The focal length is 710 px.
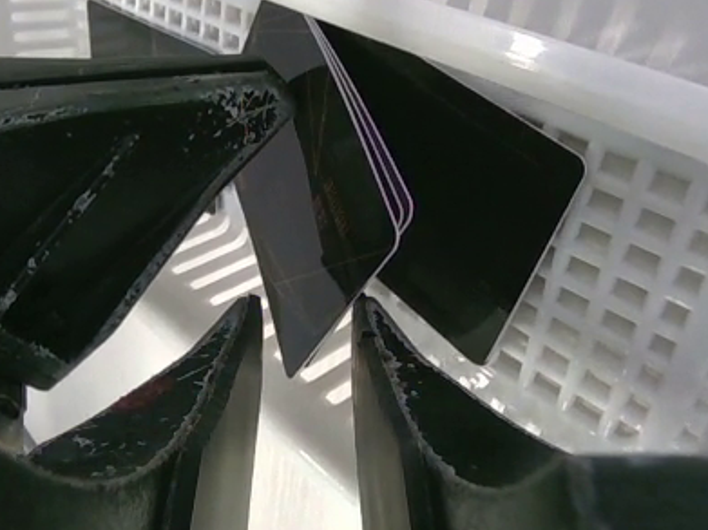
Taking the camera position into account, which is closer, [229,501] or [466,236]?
[229,501]

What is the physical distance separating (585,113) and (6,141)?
110 millimetres

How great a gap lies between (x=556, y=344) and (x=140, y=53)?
0.168 meters

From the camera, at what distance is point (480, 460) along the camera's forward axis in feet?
0.234

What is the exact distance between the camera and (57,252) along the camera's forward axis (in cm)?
15.1

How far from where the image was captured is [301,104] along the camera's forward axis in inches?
6.48

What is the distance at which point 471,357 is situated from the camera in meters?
0.159

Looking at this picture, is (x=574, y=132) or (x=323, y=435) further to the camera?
(x=323, y=435)

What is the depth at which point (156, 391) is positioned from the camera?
0.305 ft

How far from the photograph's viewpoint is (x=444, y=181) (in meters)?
0.149

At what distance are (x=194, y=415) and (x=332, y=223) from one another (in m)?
0.084

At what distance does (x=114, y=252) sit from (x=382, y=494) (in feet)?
0.313

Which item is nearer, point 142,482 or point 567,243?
point 142,482

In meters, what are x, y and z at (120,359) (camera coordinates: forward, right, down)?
(0.337, -0.111, 0.045)

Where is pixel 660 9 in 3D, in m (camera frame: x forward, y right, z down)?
(0.115, 0.050, -0.042)

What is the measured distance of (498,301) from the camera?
0.147 meters

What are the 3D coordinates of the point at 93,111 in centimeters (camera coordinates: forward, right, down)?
(14.1, -5.3, -3.1)

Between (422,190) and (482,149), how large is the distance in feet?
0.060

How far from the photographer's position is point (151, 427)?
8.1 cm

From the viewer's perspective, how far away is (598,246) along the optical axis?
0.134 meters

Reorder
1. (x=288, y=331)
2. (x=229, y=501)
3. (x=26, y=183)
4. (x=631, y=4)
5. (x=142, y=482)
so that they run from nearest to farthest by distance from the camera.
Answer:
1. (x=142, y=482)
2. (x=229, y=501)
3. (x=631, y=4)
4. (x=26, y=183)
5. (x=288, y=331)

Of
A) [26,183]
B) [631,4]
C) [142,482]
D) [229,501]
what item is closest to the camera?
[142,482]

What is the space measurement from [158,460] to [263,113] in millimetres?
105
